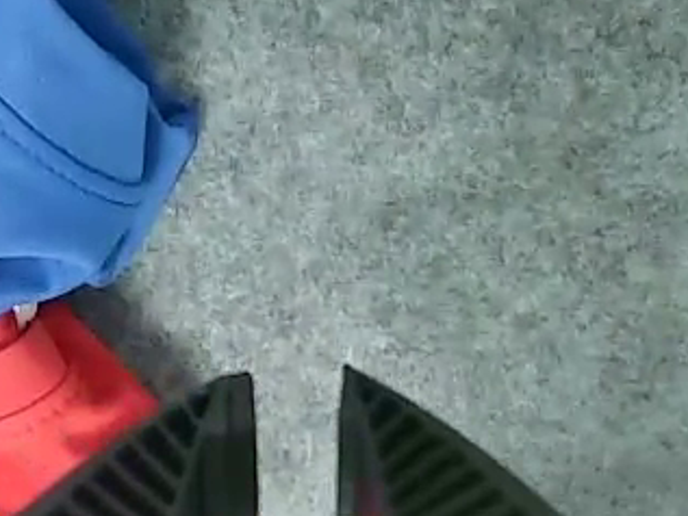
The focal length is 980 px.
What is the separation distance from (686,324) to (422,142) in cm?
8.1

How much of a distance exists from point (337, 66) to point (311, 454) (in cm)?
10.0

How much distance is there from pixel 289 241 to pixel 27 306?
66 millimetres

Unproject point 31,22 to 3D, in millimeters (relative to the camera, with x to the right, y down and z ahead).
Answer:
(-56, -42, 174)

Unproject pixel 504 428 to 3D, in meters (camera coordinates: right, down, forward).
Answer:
(0.041, 0.044, 0.255)

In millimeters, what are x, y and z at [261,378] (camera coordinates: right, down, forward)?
(-21, 31, 254)

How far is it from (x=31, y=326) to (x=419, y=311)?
3.74 inches

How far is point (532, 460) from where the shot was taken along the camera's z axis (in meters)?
0.26

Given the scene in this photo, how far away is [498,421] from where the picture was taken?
25.5 centimetres

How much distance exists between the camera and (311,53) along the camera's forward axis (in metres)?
0.24

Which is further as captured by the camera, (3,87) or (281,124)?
(281,124)

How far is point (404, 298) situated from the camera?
0.25 meters

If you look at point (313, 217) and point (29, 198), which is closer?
point (29, 198)

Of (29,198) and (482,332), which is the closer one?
(29,198)

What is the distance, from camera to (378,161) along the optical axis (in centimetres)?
24.4

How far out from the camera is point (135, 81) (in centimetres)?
19.4

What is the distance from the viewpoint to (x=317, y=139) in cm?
24.3

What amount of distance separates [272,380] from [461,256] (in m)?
0.06

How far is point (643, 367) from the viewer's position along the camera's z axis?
25.2 cm

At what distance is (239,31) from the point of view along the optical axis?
0.783 ft

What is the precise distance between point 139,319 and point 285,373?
40 mm
